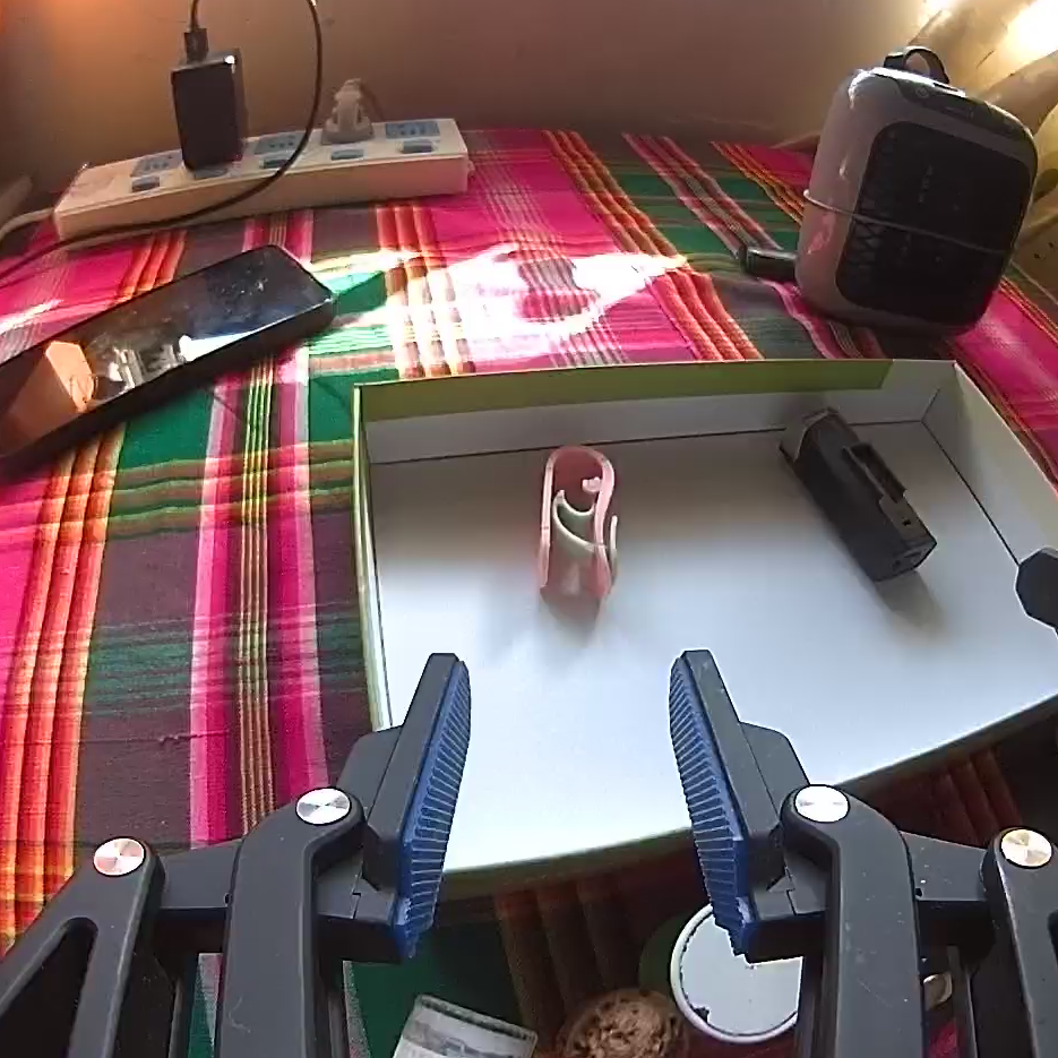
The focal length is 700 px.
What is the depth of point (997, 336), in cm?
36.4
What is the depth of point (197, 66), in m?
0.294
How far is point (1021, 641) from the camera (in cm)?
21.2
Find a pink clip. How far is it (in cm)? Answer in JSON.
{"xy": [576, 560], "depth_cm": 20.7}
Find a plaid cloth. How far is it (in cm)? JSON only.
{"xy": [67, 656], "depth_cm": 16.9}
